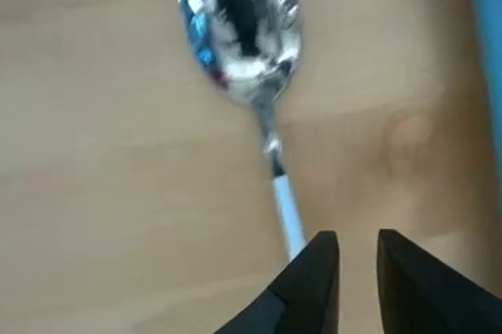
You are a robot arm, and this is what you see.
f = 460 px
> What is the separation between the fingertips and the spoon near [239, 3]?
8.7 centimetres
